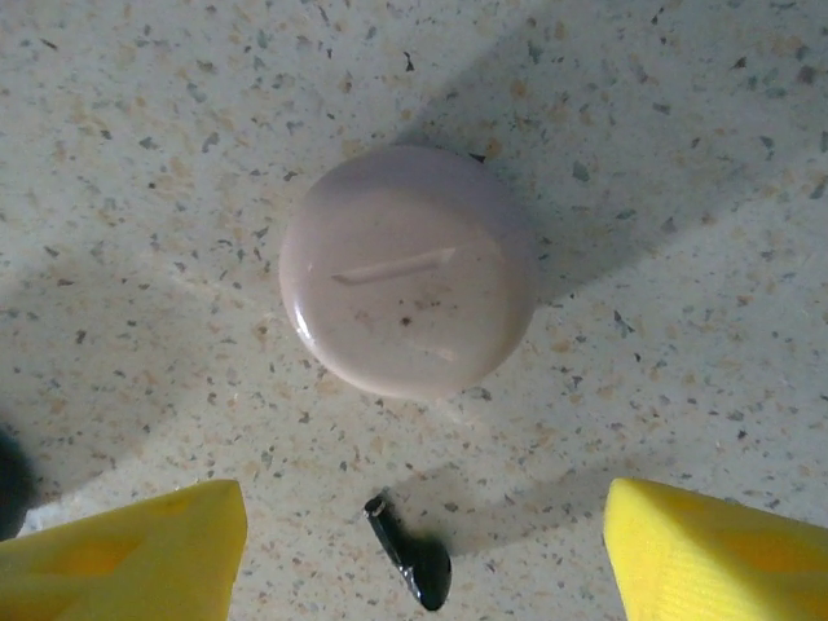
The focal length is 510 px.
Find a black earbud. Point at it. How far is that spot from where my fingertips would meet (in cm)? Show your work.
Where the fingertips would meet: pixel (423, 503), depth ≈ 9.3 cm
Black earbud: pixel (412, 555), depth ≈ 13.8 cm
Ahead = object depth - fingertip depth = 13.8 - 9.3 = 4.5 cm
Right of the fingertips ≈ -0.2 cm
Down from the fingertips ≈ 3.1 cm
Straight-line distance = sqrt(ahead^2 + right^2 + down^2) = sqrt(4.5^2 + (-0.2)^2 + 3.1^2) = 5.5 cm
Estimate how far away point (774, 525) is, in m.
0.070
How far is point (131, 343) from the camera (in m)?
0.124
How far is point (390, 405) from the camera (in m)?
0.124
